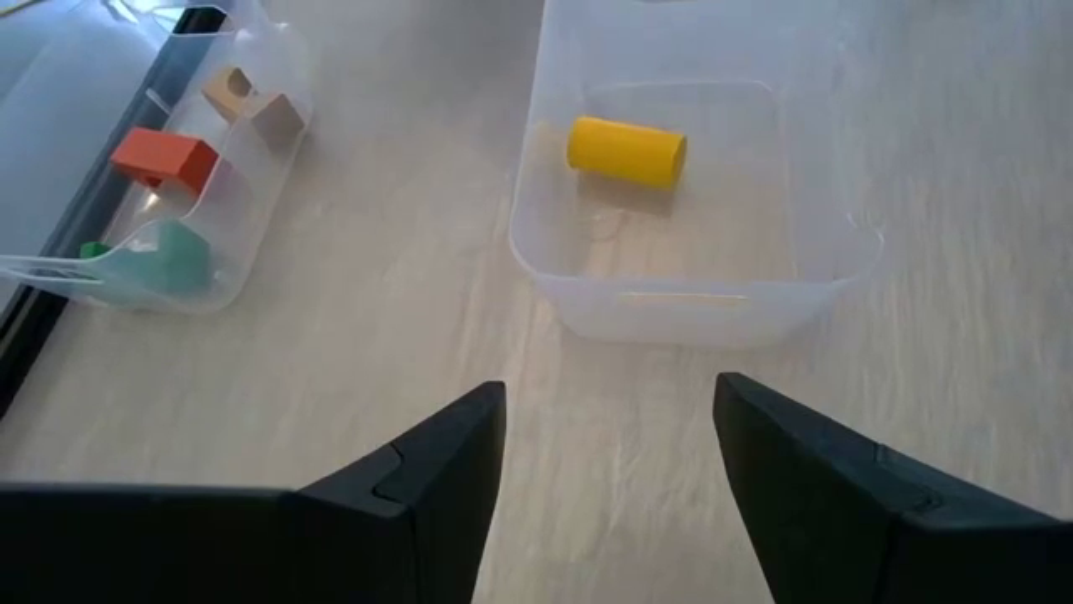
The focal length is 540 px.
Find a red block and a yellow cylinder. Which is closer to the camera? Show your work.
Red block: at (158, 158), depth ~ 34.3 cm
Yellow cylinder: at (616, 150), depth ~ 29.2 cm
Depths: 29.2 < 34.3
Closer to the camera: yellow cylinder
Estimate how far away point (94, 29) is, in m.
0.364
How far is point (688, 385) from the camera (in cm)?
26.2
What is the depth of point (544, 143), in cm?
29.0
